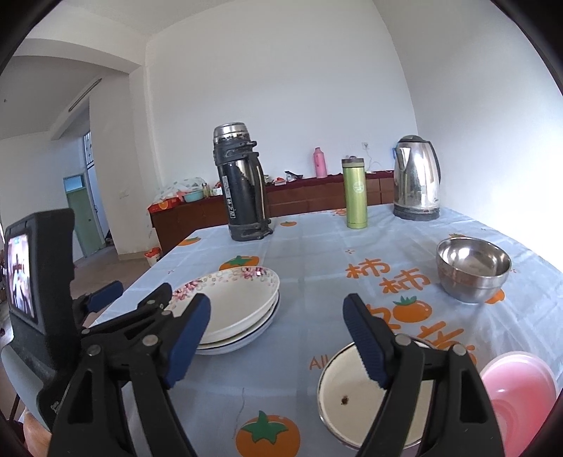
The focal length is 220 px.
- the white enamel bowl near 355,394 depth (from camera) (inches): 5.8
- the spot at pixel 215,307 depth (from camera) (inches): 12.1
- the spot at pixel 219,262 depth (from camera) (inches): 19.2
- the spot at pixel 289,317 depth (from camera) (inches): 10.8
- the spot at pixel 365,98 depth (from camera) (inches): 81.0
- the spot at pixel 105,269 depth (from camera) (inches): 117.9
